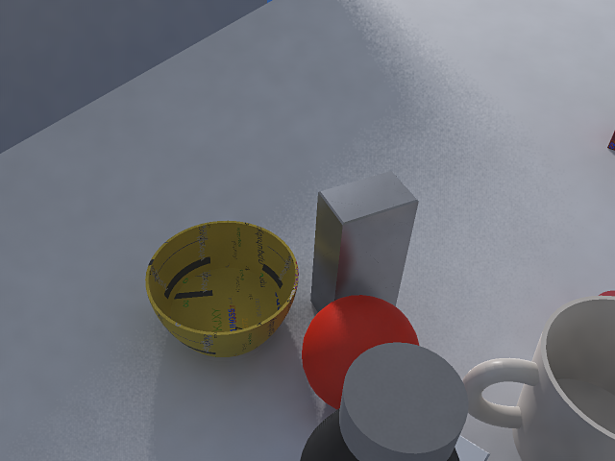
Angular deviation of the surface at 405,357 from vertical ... 90 deg
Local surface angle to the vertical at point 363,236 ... 0 deg
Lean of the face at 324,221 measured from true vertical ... 0 deg
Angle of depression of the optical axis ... 44 deg
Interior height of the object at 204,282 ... 2.9 cm
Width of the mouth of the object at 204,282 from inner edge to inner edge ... 7.6 cm
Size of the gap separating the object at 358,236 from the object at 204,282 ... 0.9 cm
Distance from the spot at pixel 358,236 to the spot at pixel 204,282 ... 10.8 cm
